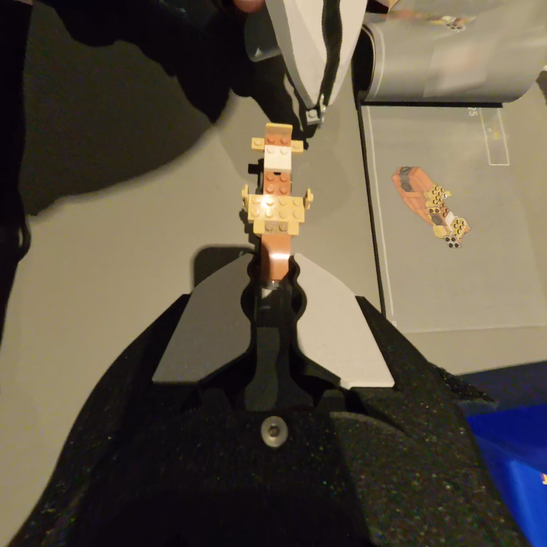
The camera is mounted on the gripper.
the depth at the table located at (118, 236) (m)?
Roughly 0.164 m.

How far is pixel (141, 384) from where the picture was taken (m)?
Roughly 0.062 m.

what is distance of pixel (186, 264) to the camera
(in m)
Roughly 0.164 m.

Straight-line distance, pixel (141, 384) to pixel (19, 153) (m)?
Roughly 0.218 m.

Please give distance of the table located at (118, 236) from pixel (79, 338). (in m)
Roughly 0.072 m.

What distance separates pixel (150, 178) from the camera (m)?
Roughly 0.172 m.

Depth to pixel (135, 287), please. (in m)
Roughly 0.159 m.

